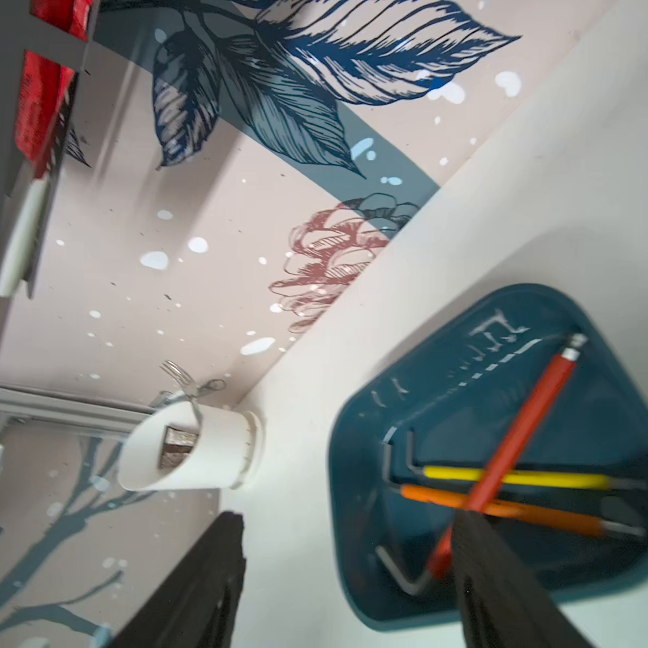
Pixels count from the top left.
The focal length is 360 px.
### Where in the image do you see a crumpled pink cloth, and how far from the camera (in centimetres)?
This image doesn't seem to have a crumpled pink cloth in it.

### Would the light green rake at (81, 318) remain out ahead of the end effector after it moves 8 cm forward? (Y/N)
I'd need a view that shows the light green rake, and this one doesn't.

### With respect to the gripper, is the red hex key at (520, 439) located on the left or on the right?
For alignment with the red hex key at (520, 439), the direction of travel is right.

